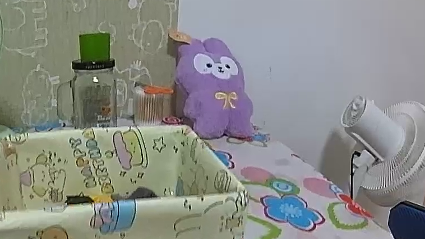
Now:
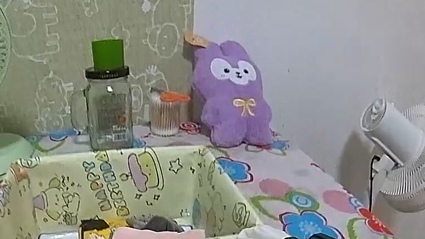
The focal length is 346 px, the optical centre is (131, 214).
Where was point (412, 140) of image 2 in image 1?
[392, 136]
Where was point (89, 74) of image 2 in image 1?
[75, 66]
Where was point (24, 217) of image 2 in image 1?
[12, 190]
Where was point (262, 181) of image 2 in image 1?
[243, 168]
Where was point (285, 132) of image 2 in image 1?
[266, 127]
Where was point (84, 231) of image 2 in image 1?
[70, 206]
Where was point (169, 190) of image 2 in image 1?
[153, 168]
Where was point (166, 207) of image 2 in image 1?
[150, 185]
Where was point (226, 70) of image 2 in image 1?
[209, 65]
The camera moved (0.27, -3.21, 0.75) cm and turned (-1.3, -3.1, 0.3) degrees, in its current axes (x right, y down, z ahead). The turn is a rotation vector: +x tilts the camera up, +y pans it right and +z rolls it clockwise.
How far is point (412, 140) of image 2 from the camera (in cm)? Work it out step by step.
Match in image 1: (392, 136)
Lens distortion: too large to triangulate
Estimated depth ≈ 58.1 cm
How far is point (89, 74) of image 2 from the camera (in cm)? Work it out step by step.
Match in image 1: (75, 66)
Lens distortion: too large to triangulate
Estimated depth ≈ 51.0 cm
